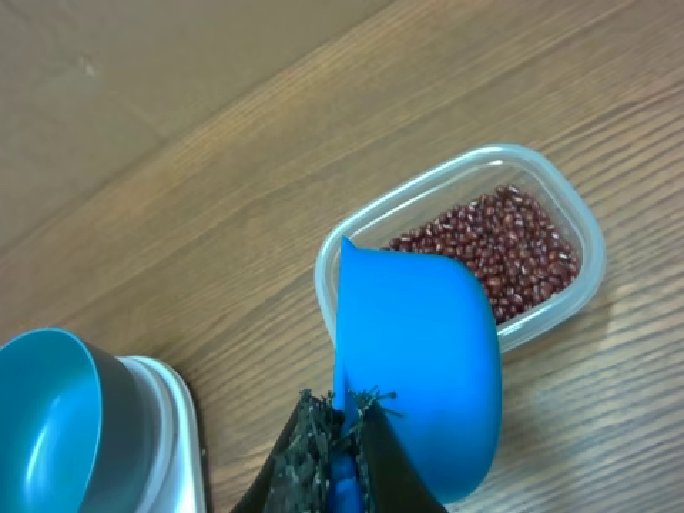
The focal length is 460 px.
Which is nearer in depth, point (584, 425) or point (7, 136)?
Point (584, 425).

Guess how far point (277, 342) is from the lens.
Approx. 0.373 m.

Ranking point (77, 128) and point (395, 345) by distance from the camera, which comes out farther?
Point (77, 128).

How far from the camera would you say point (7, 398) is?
Approx. 0.363 m.

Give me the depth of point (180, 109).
Approx. 0.518 m.

